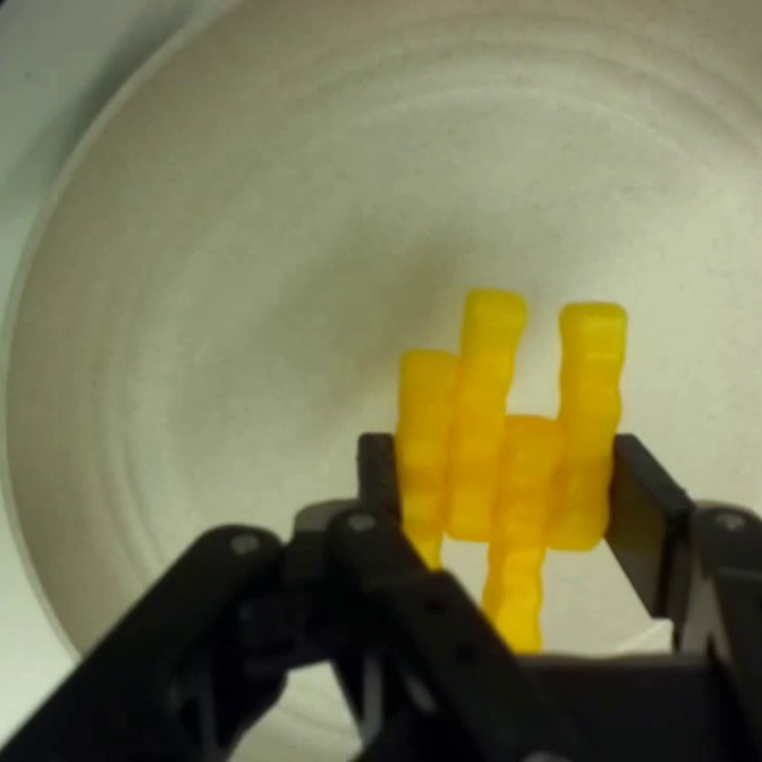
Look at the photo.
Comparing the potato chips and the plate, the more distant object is the plate.
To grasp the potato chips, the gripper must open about eleven millimetres.
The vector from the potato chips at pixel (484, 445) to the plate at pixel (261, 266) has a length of eighty-four millimetres.
